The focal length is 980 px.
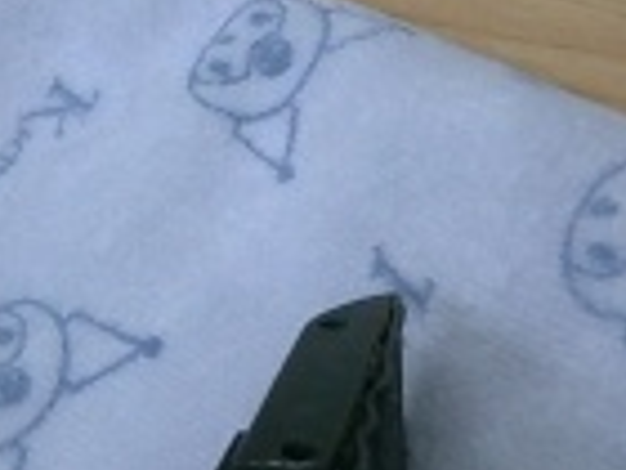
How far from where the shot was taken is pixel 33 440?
11.2 centimetres

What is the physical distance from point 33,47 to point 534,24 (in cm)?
7.1

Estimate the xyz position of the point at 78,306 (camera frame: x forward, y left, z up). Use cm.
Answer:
(11.9, 2.6, -0.9)

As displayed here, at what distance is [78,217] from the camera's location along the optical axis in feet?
0.416

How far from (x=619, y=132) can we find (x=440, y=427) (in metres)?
0.039

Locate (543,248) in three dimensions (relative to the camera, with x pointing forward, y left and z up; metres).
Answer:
(0.099, -0.024, -0.001)

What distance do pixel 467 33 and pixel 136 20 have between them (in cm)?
4.8

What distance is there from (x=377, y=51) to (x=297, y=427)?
6.7 centimetres

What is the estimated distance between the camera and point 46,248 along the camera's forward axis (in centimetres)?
12.5

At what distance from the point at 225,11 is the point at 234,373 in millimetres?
54

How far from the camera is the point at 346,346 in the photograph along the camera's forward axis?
8.1 cm

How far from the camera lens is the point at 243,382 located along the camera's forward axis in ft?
0.346

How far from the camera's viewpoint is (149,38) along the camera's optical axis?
139 millimetres

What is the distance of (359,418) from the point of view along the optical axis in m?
0.073

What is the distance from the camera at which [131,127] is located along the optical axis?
0.132m

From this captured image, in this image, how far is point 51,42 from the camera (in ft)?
0.467

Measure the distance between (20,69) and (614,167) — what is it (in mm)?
83

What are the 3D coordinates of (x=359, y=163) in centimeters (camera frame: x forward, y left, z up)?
(11.6, -0.6, 0.8)
